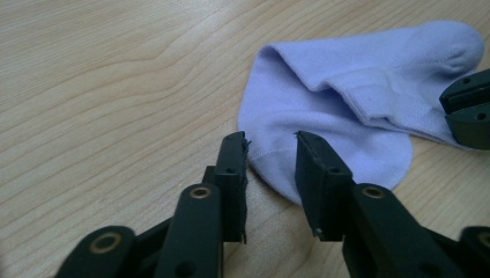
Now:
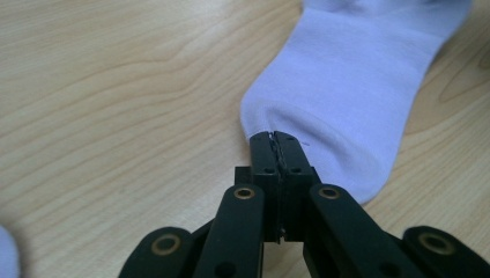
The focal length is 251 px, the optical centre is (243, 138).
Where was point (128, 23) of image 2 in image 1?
[113, 22]
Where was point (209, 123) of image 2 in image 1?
[198, 123]
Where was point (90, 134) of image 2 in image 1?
[70, 140]
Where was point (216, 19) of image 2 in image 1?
[205, 13]
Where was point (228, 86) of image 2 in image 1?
[217, 83]
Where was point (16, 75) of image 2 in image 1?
out of view
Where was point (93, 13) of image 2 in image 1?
[75, 13]
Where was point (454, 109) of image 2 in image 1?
hidden
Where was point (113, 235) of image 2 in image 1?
hidden
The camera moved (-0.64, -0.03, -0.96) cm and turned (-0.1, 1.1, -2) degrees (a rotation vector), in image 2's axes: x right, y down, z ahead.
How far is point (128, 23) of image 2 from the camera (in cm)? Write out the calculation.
In image 1: (113, 22)
Lens distortion: small
With the camera's turn undone = (113, 22) rotated by (0.1, -1.1, 2) degrees = (111, 16)
Parallax in x = 111 − 128 = -17 px
Pixels from centre = 111 − 243 = -132 px
Depth = (focal length × move right − pixels from centre × move ahead) ÷ parallax = (251 × (-0.64) − (-132) × (-0.96)) ÷ (-17) = (-160.64 − 126.72) ÷ (-17) = -287.36 ÷ (-17) = 16.9 cm
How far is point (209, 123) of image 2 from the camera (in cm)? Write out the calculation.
In image 1: (198, 123)
Lens distortion: small
With the camera's turn undone = (198, 123) rotated by (0.1, -1.1, 2) degrees = (194, 121)
Parallax in x = 194 − 209 = -15 px
Pixels from centre = 194 − 243 = -49 px
Depth = (focal length × move right − pixels from centre × move ahead) ÷ parallax = (251 × (-0.64) − (-49) × (-0.96)) ÷ (-15) = (-160.64 − 47.04) ÷ (-15) = -207.68 ÷ (-15) = 13.8 cm
